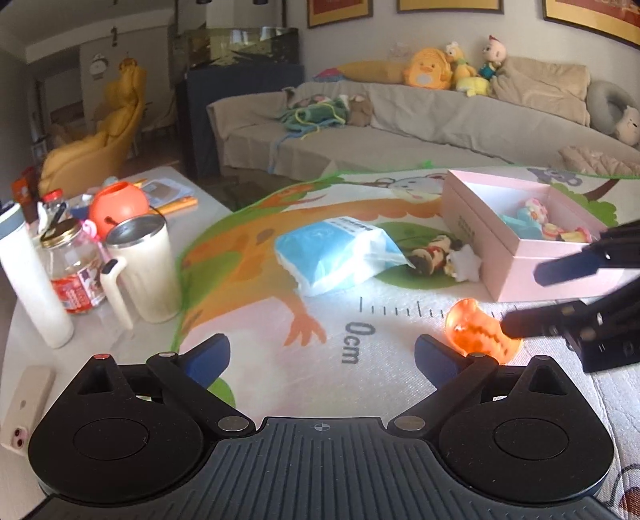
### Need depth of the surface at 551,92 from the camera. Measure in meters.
0.811m

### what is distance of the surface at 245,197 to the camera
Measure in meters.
1.361m

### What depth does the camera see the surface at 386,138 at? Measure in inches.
51.2in

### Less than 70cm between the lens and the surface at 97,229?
yes

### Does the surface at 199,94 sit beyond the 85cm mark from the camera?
yes

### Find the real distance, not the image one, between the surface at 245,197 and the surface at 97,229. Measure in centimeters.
90.2cm

